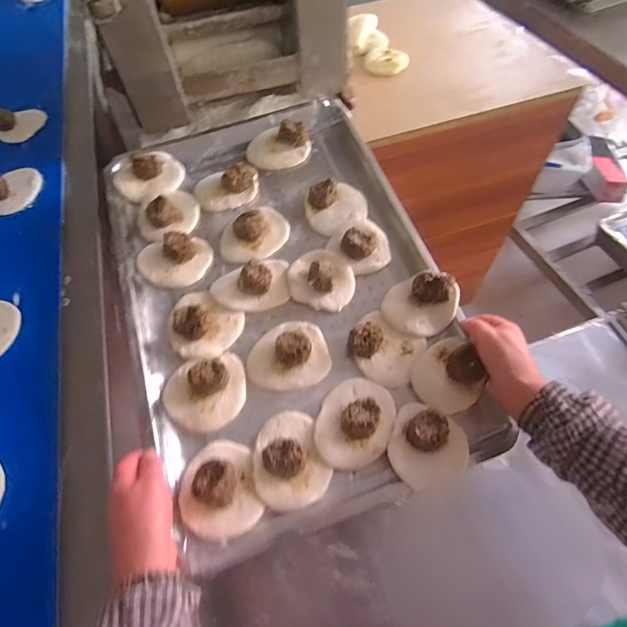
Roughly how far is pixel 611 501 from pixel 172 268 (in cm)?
52.5

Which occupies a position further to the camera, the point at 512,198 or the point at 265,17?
the point at 512,198

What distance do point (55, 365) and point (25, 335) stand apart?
63 millimetres

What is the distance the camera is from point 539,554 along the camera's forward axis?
432 millimetres

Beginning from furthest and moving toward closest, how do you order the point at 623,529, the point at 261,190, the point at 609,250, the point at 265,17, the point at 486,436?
the point at 609,250, the point at 265,17, the point at 261,190, the point at 486,436, the point at 623,529

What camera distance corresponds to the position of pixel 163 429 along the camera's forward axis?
0.424 meters

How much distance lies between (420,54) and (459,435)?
1.046 meters

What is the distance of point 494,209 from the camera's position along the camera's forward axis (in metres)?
1.079

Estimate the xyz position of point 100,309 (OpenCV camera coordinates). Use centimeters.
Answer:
(-30.5, -0.5, 57.1)

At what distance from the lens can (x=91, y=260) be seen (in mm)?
614

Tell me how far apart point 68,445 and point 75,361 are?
11.2 cm

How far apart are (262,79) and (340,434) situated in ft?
2.085

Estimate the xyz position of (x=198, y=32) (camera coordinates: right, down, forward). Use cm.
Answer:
(-19.2, -47.1, 66.9)

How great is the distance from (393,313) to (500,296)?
1100mm

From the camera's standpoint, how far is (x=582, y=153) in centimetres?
139.6

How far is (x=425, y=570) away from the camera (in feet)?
1.402

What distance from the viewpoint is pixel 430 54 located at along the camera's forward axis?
1036 mm

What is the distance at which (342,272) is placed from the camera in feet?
1.730

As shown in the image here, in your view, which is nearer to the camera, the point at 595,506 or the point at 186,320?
the point at 595,506

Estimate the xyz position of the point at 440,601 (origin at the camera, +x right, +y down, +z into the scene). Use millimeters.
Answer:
(132, 299, 413)

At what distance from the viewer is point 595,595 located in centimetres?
41.1

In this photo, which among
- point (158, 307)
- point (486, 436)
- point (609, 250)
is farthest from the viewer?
point (609, 250)

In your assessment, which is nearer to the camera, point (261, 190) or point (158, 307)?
point (158, 307)
